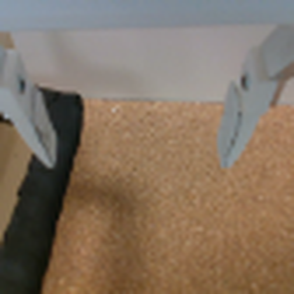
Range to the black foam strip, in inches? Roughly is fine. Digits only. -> 9
